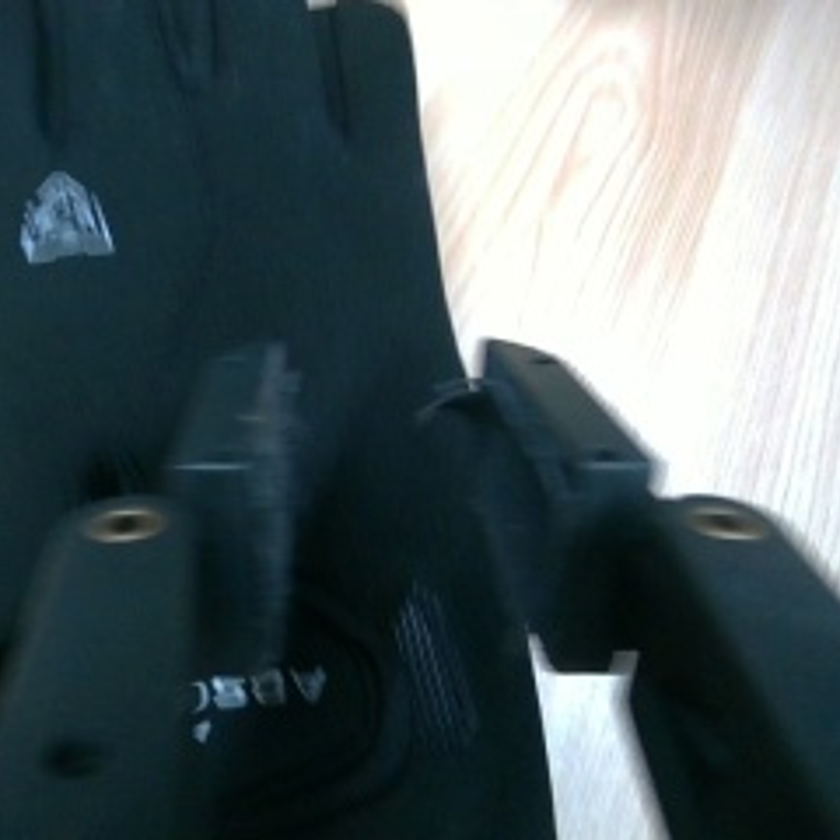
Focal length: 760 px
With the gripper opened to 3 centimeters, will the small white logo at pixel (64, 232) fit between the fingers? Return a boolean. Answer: true
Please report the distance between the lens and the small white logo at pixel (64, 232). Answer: 15.4 centimeters
